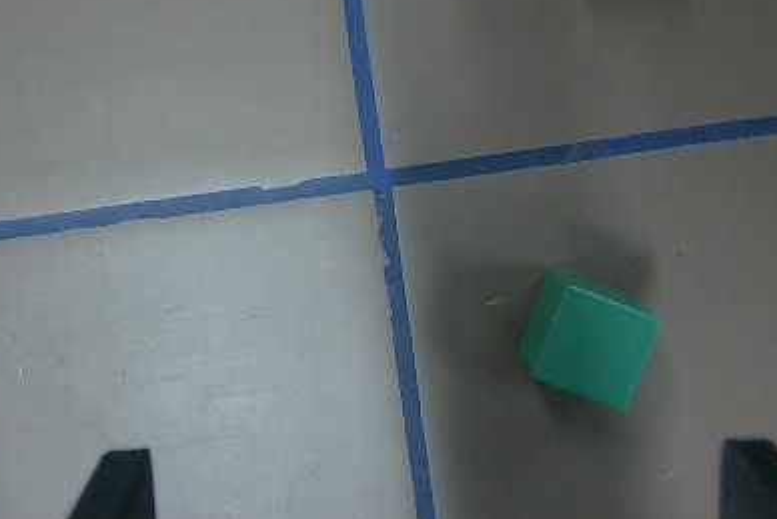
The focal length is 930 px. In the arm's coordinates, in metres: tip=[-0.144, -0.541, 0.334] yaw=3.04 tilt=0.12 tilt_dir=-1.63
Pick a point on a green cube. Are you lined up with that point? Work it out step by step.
Green cube: at (589, 337)
Where the gripper would land: (390, 245)
Offset right in the image ≈ 0.094 m
Offset up in the image ≈ -0.040 m
Image right, in the arm's axes = (cos(yaw), sin(yaw)) = (cos(3.04), sin(3.04)) = (-0.995, 0.101)
Image up, in the arm's axes = (-sin(yaw), cos(yaw)) = (-0.101, -0.995)
Move = offset right * image right + offset up * image up = 0.094 * (-0.995, 0.101) + (-0.040) * (-0.101, -0.995) = (-0.089, 0.049) m
Goal = tip + move = (-0.144, -0.541) + (-0.089, 0.049) = (-0.233, -0.492) m
Distance to move = sqrt((-0.089)^2 + 0.049^2) = 0.102 m
Lined up (within 0.02 m)? 0.102 >= 0.02, so no
